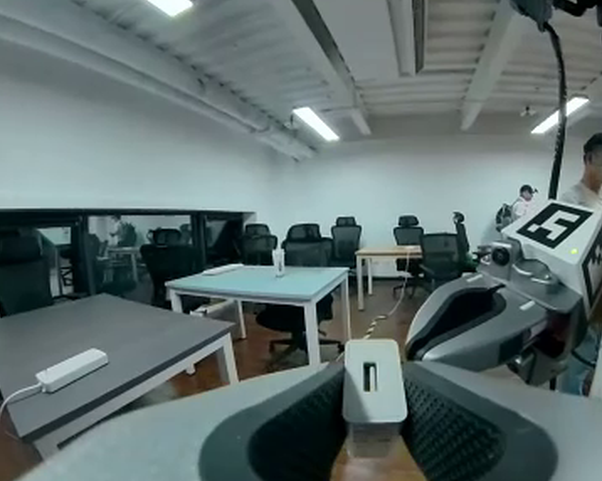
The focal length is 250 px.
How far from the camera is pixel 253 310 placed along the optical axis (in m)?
3.217

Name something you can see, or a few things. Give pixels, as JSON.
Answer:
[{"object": "small white charger", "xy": [374, 377]}]

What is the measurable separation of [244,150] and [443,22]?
3032mm

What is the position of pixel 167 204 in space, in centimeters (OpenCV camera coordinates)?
(-144.7, -38.2, 270.7)

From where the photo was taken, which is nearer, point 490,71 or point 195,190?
point 490,71

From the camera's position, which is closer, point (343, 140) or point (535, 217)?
point (535, 217)

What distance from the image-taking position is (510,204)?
292.5 centimetres

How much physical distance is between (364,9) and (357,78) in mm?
912

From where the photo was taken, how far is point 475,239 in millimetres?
3194

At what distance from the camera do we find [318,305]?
5.878 feet

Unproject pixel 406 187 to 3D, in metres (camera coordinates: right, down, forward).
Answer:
(1.584, -0.832, 3.611)

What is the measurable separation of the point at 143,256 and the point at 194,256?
0.434 meters

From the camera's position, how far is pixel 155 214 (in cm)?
274.4

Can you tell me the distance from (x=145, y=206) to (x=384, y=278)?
3.328 metres

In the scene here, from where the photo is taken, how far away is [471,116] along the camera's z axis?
2.708 meters

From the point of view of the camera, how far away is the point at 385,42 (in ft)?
5.245

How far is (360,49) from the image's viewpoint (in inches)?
68.24

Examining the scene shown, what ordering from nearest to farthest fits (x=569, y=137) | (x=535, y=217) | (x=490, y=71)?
(x=535, y=217) < (x=490, y=71) < (x=569, y=137)
